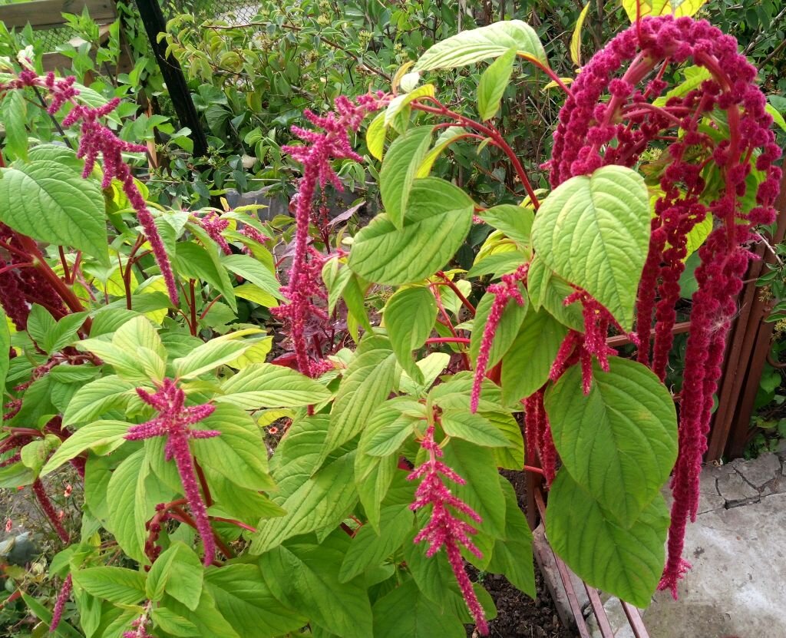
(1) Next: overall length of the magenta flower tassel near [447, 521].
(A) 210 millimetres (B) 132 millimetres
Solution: (A)
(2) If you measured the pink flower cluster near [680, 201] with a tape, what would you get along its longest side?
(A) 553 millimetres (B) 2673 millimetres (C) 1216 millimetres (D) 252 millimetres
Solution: (A)
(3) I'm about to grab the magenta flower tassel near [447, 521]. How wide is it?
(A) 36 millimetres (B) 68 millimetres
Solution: (B)
